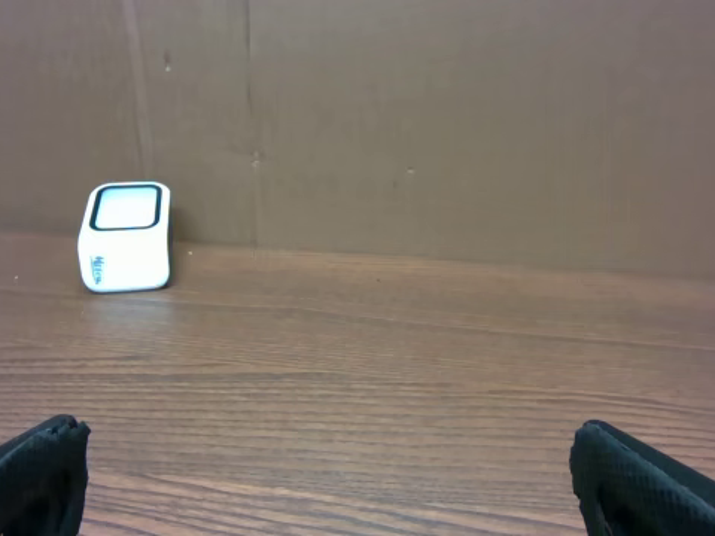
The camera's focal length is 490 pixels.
Query: Please work out how wide the white barcode scanner located at [125, 225] is. I need it in centimetres.
Result: 9.0 cm
Query: Give me the range from the camera to the white barcode scanner located at [125, 225]. I need it in centimetres.
Result: 51.9 cm
